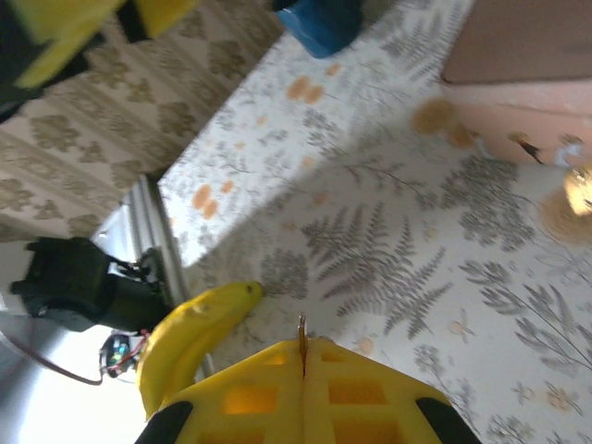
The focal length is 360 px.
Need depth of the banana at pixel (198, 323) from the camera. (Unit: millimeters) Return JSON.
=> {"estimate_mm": 325}
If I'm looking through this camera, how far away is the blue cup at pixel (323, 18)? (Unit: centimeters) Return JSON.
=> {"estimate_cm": 41.5}
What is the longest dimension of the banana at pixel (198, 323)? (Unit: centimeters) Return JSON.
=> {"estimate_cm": 13.1}
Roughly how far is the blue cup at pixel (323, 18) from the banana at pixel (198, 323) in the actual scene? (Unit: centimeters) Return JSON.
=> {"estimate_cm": 35.9}
